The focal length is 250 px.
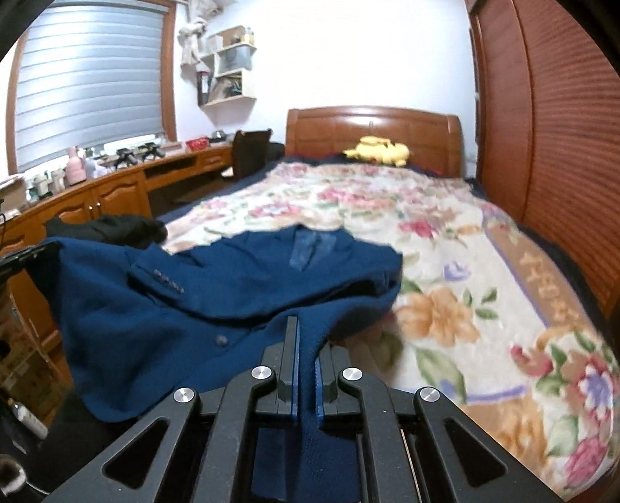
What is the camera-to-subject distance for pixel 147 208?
131.0 centimetres

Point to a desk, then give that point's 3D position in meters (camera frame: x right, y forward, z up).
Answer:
[107,192], at (-1.099, 1.012, 0.335)

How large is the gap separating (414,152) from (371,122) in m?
0.42

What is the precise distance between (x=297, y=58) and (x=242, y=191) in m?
1.51

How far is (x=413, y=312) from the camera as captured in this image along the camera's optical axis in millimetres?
396

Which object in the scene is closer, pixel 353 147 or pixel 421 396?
pixel 421 396

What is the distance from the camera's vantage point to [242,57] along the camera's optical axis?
5.627 feet

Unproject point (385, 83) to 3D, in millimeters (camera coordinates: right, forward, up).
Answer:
(633, 1664, 1390)

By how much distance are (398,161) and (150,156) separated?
5.774 ft

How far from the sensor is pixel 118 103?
4.066ft

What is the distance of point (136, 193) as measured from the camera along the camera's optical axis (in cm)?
121.0

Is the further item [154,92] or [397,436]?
[154,92]

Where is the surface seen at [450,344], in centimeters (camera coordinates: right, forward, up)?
(21.7, 32.2, -14.1)

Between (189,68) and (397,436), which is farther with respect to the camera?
(189,68)

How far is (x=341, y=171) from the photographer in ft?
5.29

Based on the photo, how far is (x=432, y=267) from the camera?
530 mm

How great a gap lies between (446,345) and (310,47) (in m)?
2.40

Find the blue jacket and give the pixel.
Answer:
(179, 302)

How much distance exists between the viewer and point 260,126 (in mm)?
2175
